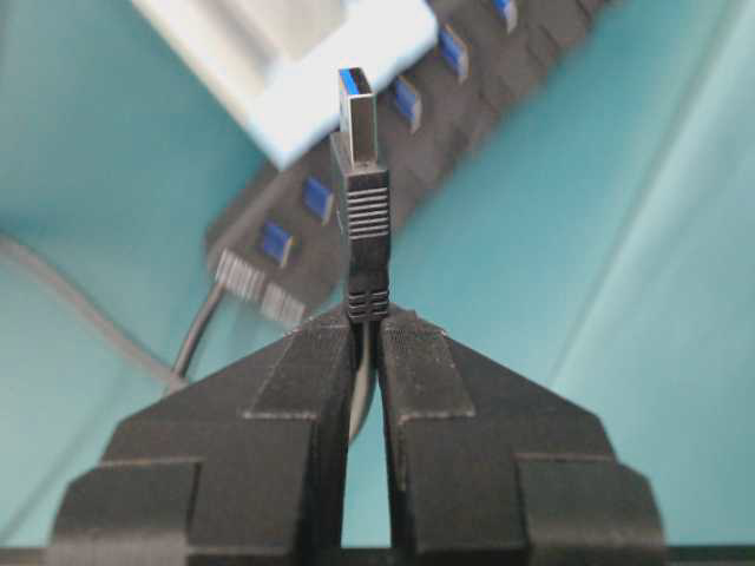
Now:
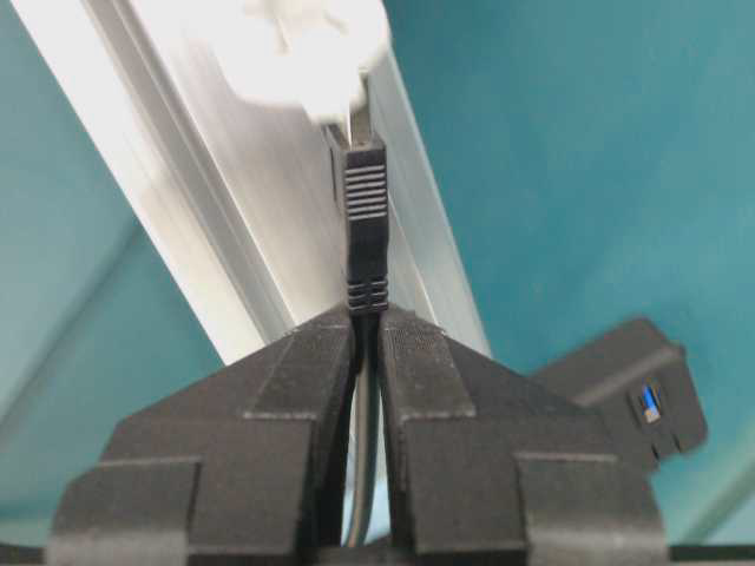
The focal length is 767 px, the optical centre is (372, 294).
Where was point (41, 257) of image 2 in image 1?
out of view
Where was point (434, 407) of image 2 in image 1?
on the gripper
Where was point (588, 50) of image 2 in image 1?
out of view
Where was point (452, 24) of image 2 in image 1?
out of view
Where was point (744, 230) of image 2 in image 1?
out of view
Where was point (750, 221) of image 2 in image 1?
out of view
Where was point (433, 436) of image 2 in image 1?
on the gripper
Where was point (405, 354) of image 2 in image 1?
on the gripper
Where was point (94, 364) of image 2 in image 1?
[24, 60]
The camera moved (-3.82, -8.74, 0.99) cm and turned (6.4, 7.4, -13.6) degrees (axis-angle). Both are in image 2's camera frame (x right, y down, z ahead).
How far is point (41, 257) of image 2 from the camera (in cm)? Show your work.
In image 1: out of view, so can't triangulate
Estimated depth: about 18.8 cm
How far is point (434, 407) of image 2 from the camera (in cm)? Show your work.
In image 1: it moves with the camera, so can't triangulate
Estimated depth: about 8.9 cm
